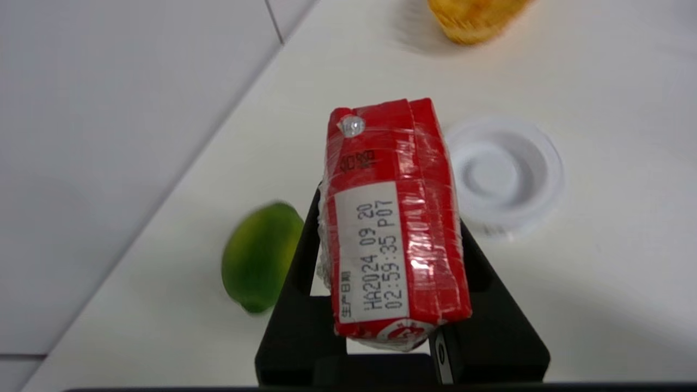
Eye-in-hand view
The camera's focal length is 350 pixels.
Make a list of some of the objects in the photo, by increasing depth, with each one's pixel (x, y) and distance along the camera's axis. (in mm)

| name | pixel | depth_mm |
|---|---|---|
| green mango | [257, 256] | 259 |
| white plastic lid | [508, 174] | 317 |

